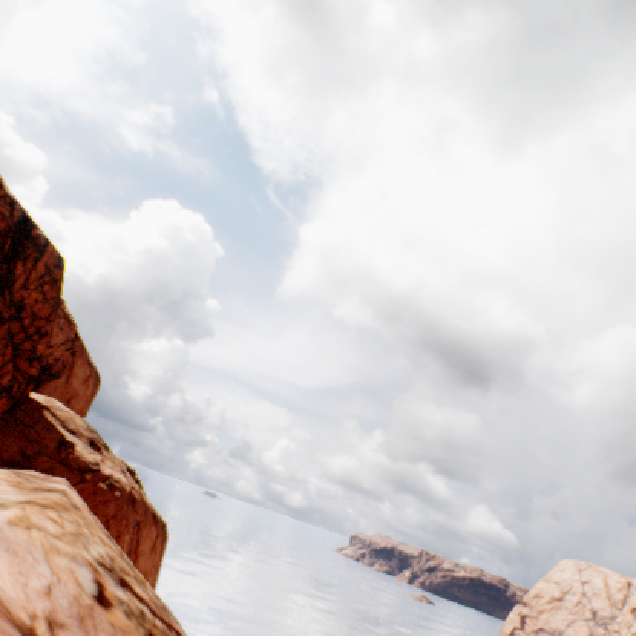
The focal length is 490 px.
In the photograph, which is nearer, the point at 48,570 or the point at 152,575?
the point at 48,570

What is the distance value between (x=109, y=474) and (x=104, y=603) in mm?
13837

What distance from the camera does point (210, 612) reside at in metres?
62.0

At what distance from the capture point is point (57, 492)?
7.79 meters

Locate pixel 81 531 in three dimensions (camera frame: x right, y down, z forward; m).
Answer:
(-3.67, 3.35, 7.26)

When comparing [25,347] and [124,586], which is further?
[25,347]

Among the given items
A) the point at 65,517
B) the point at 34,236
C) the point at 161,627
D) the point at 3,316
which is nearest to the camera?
the point at 161,627

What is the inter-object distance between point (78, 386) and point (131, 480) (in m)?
14.8

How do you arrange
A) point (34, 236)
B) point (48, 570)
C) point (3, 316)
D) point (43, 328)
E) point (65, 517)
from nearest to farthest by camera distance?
point (48, 570)
point (65, 517)
point (3, 316)
point (34, 236)
point (43, 328)

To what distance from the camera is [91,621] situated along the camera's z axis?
17.7ft

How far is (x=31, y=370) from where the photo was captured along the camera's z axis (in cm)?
1676

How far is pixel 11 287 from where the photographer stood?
15.5m

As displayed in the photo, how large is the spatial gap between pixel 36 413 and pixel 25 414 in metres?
1.29

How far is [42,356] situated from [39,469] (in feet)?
13.0

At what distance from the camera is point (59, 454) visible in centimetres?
1681

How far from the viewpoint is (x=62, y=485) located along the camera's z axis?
8.53 meters

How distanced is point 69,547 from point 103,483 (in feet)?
41.1

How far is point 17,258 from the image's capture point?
15552 mm

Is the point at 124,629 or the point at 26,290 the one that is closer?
the point at 124,629

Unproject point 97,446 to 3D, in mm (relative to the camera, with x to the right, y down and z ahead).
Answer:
(-10105, 6017, 21772)

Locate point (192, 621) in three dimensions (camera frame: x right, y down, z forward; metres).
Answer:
(-15.28, 37.08, 55.81)

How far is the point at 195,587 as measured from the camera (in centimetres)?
7244

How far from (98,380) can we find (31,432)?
957 inches
